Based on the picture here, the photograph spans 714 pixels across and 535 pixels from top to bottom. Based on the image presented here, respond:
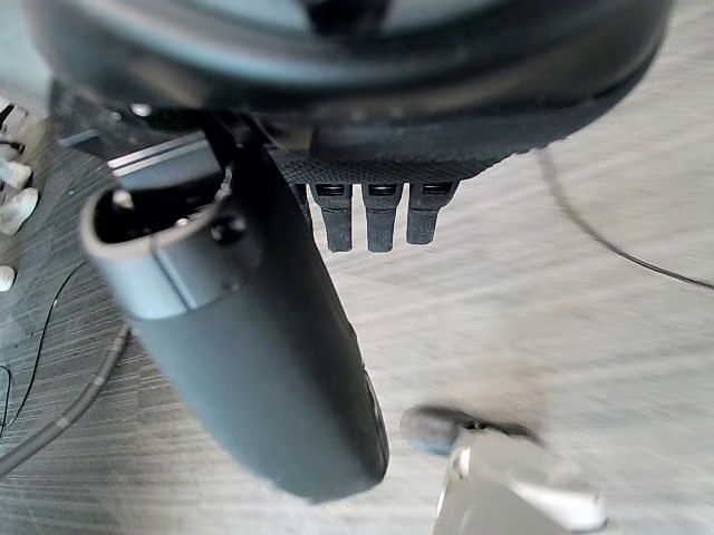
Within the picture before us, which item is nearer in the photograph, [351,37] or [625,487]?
[351,37]

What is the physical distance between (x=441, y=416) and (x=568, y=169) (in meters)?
0.484

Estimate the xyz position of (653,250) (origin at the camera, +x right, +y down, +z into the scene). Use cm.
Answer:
(43.7, -3.1, 50.0)

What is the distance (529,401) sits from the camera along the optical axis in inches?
21.39

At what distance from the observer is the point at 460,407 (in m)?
0.588

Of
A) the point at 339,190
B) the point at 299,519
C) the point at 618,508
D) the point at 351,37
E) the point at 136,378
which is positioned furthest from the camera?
the point at 136,378

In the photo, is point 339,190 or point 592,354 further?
point 592,354

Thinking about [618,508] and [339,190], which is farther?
[618,508]

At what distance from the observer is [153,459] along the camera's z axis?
0.905 metres

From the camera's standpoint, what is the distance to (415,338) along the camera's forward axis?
653 millimetres

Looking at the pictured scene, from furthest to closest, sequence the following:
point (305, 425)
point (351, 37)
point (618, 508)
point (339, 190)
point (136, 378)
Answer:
point (136, 378), point (618, 508), point (339, 190), point (305, 425), point (351, 37)

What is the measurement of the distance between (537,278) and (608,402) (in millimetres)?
211

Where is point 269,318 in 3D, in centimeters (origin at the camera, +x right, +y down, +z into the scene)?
(-1.5, 0.8, 5.4)

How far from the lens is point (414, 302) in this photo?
0.670 m

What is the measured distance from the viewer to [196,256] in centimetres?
4.7

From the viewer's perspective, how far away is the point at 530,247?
58.5 cm

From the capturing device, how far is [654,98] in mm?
537

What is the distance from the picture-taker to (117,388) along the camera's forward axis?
1.060m

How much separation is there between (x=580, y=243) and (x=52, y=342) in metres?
1.730

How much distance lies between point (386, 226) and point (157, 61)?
126 mm

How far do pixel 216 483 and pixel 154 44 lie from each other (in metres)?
0.968

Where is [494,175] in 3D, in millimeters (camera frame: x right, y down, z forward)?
(253, -182, 639)

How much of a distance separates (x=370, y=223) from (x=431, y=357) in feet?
1.706
